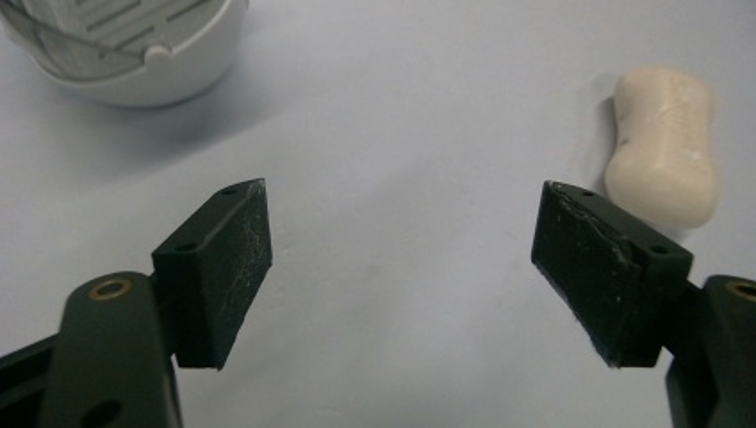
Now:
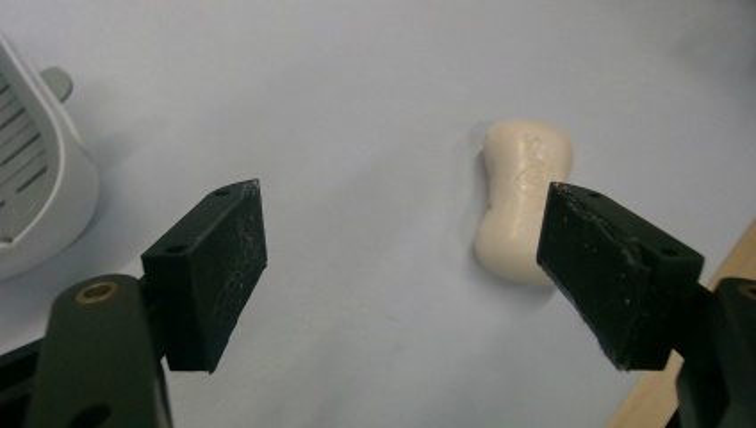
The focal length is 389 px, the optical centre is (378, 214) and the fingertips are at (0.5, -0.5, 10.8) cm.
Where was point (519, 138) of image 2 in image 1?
[663, 80]
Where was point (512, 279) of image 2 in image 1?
[646, 213]
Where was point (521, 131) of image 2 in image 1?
[665, 73]
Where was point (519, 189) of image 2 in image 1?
[664, 126]
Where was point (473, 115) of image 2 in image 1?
[598, 66]
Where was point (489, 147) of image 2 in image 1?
[625, 89]
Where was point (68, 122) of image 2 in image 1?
out of view
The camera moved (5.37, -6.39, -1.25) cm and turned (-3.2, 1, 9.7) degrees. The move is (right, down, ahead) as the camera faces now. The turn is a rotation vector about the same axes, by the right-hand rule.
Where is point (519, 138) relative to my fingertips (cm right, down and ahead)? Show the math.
Match in image 1: (663, 80)
Lens distortion: small
With the camera's turn undone = (663, 80) rotated by (3.2, -1, -9.7) degrees = (631, 10)
Disparity in y = 10 − 138 = -128 px
Pixels from centre = 10 − 214 = -204 px
Depth = (focal length × move down − pixels from centre × move ahead) / disparity = (389 × (-6.39) − (-204) × (-1.25)) / (-128) = (-2485.71 − 255) / (-128) = -2740.71 / (-128) = 21.4 cm
Right of the camera = (x − centre x) × depth / focal length = (519 − 378) × 21.4 / 389 = 7.8 cm
Down from the camera = (y − centre y) × depth / focal length = (138 − 214) × 21.4 / 389 = -4.2 cm
Offset = (right, down, depth) − fingertips = (7.8, -4.2, 21.4) − (0.5, -0.5, 10.8) = (7.3, -3.7, 10.6) cm
If I closed now, would that point be between the fingertips? no
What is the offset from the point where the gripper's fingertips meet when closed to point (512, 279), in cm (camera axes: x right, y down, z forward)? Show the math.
Match in image 1: (646, 213)
Lens distortion: small
With the camera's turn undone = (646, 213) rotated by (3.2, -1, -9.7) degrees = (632, 147)
Disparity in y = 147 − 279 = -132 px
Pixels from centre = 147 − 214 = -67 px
Depth = (focal length × move down − pixels from centre × move ahead) / disparity = (389 × (-6.39) − (-67) × (-1.25)) / (-132) = (-2485.71 − 83.75) / (-132) = -2569.46 / (-132) = 19.5 cm
Right of the camera = (x − centre x) × depth / focal length = (512 − 378) × 19.5 / 389 = 6.7 cm
Down from the camera = (y − centre y) × depth / focal length = (279 − 214) × 19.5 / 389 = 3.3 cm
Offset = (right, down, depth) − fingertips = (6.7, 3.3, 19.5) − (0.5, -0.5, 10.8) = (6.2, 3.8, 8.7) cm
If I closed now, would that point be between the fingertips? no
